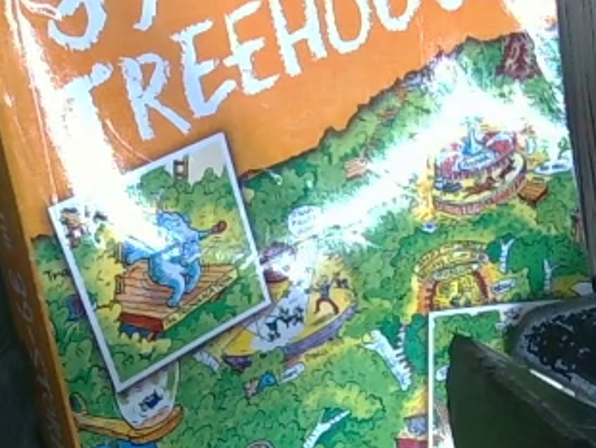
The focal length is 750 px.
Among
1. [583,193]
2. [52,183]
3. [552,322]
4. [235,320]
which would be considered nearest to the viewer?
[52,183]

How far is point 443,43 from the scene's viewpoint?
16.3 cm

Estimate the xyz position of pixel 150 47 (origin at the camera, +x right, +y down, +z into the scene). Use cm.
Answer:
(-2.5, -3.0, 12.9)

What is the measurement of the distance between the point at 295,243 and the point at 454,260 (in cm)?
4.3

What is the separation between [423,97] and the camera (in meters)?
0.163

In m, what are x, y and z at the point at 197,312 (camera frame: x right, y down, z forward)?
(-0.019, 0.017, 0.142)

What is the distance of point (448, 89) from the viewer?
0.543 feet

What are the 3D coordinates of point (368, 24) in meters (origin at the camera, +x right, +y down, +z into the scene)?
(0.014, -0.039, 0.153)

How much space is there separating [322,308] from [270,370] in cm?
1.7

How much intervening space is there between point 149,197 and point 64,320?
26 millimetres

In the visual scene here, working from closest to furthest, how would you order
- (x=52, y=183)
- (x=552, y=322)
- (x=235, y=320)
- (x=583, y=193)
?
1. (x=52, y=183)
2. (x=235, y=320)
3. (x=552, y=322)
4. (x=583, y=193)

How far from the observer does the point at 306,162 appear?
0.494 ft

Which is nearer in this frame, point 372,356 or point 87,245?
point 87,245

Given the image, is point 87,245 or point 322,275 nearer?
point 87,245

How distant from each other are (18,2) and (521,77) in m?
0.111

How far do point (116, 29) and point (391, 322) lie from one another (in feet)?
0.282

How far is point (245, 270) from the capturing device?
147 millimetres

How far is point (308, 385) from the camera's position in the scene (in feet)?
0.524

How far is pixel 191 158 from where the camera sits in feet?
0.448

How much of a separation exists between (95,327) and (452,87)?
9.1 cm

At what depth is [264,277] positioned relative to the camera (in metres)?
0.150

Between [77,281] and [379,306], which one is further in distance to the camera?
[379,306]

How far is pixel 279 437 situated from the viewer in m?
0.158
